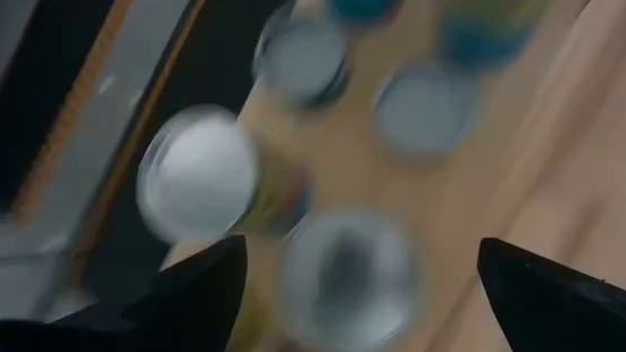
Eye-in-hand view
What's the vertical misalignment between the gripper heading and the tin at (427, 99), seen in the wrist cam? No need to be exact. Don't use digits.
thirty-two millimetres up

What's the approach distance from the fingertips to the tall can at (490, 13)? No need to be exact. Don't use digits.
one hundred twenty-three millimetres

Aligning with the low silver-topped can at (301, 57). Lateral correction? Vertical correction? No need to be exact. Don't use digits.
thirty-six millimetres to the left and fifty-seven millimetres up

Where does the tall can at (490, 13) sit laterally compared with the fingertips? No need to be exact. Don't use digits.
seventy-two millimetres to the right

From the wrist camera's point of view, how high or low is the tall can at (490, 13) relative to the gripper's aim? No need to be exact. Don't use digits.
eighty millimetres up

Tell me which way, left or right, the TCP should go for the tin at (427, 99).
right

